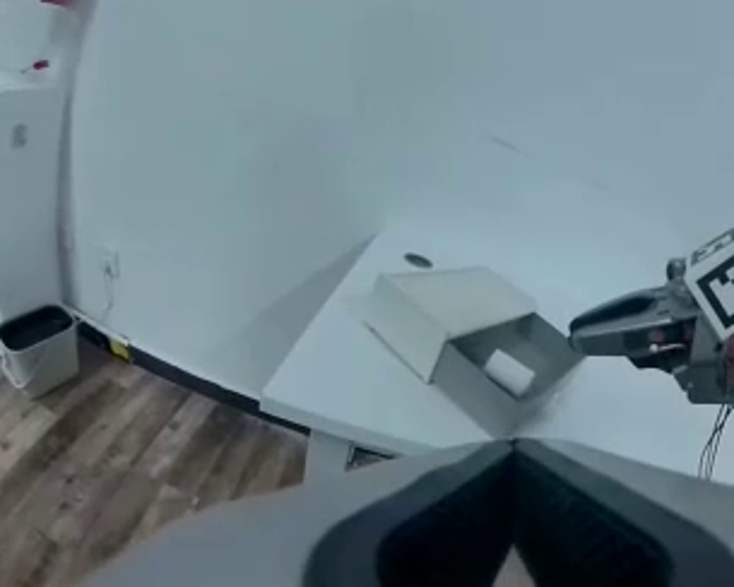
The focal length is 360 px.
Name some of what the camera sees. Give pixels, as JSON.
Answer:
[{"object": "box", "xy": [470, 345]}]

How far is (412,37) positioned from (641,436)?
2.896ft

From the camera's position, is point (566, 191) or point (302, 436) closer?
point (566, 191)

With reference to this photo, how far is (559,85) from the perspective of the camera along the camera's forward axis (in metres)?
0.64

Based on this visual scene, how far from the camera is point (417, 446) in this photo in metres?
0.36

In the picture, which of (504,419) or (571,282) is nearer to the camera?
(504,419)

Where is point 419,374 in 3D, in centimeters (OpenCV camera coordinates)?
(6.2, 10.0, 44.7)

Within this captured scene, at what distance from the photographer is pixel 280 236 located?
94.1 cm

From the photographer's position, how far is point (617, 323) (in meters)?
0.28

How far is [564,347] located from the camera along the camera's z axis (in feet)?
1.65

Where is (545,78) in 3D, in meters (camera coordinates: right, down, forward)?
(0.357, -0.479, 0.643)

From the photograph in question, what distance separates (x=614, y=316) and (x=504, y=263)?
0.56m

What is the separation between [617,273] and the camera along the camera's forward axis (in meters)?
0.77

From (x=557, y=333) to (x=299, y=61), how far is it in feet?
2.59

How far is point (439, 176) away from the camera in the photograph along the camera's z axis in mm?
791

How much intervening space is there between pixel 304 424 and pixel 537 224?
2.211 ft

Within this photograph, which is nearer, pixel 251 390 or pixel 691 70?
pixel 691 70

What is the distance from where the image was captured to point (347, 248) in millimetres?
913
